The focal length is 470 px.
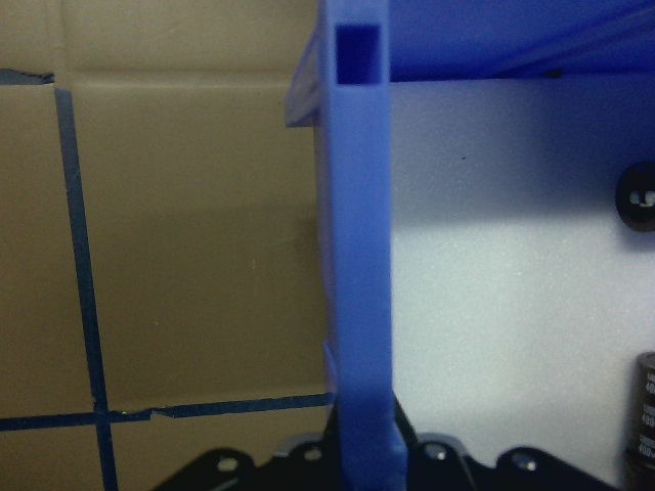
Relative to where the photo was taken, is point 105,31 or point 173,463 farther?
point 173,463

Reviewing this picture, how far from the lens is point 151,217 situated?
0.33 m

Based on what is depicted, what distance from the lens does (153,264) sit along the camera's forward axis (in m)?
0.33

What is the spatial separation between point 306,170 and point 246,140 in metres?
0.05

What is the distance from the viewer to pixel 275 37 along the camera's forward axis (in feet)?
1.04

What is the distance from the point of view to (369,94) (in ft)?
0.31

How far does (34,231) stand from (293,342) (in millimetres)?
193

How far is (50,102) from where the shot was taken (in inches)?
12.03

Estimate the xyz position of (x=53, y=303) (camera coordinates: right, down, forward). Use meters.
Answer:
(-0.192, 0.041, 0.327)

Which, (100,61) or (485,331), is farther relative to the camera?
(100,61)

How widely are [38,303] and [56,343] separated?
0.101ft

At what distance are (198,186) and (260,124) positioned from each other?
0.06 m

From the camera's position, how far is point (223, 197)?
0.33 m

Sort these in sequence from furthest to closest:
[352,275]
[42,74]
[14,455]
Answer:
[14,455]
[42,74]
[352,275]

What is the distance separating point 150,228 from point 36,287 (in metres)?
0.09

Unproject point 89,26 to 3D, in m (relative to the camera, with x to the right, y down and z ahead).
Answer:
(-0.155, -0.140, 0.301)

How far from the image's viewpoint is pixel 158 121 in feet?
1.04

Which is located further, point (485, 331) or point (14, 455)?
point (14, 455)

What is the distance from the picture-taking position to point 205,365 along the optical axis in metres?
0.35

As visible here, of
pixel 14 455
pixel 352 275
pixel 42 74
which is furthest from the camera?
pixel 14 455

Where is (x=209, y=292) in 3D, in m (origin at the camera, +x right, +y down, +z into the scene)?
(-0.088, 0.034, 0.340)

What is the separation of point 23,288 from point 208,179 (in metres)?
0.15

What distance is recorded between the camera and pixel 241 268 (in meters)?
0.34
